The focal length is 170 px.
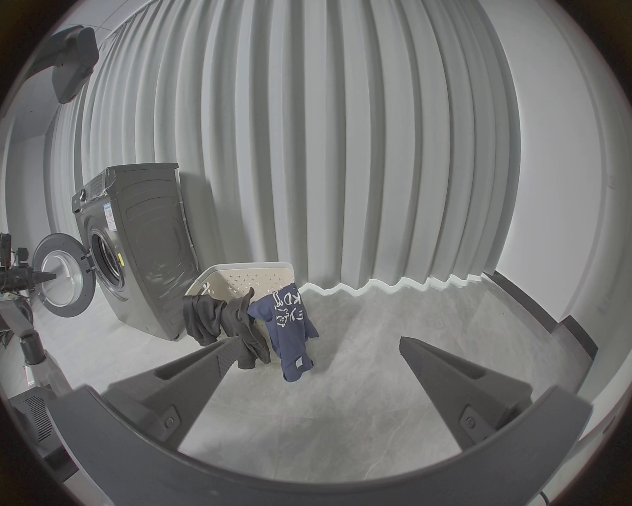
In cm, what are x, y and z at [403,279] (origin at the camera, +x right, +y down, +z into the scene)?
(59.3, 17.7, 108.3)

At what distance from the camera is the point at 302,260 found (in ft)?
3.338

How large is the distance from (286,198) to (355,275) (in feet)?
1.935

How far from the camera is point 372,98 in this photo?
629mm

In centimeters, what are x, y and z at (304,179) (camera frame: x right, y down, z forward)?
(-5.9, -38.7, 85.9)

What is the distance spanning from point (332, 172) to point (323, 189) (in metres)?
0.100

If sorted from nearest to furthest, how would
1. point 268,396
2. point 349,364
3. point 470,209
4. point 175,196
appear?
point 268,396, point 349,364, point 175,196, point 470,209

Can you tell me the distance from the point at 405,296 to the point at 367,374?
58.9cm

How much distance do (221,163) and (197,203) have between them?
0.277 meters

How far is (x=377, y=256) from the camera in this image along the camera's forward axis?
40.59 inches

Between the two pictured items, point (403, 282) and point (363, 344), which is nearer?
point (363, 344)

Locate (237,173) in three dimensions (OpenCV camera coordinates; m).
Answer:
(-0.443, -0.445, 0.863)

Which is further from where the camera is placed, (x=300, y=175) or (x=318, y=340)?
(x=300, y=175)

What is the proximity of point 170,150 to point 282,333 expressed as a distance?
1.197m

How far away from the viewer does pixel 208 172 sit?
0.770 m

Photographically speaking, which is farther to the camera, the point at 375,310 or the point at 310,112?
the point at 375,310

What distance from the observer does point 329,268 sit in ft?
3.284

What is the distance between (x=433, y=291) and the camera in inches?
39.96

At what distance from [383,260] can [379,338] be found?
477 mm

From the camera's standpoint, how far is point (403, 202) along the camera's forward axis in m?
0.837

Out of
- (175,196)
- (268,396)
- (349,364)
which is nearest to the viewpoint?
(268,396)

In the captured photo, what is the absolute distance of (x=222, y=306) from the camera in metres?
0.471

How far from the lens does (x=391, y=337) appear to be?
72.2 cm
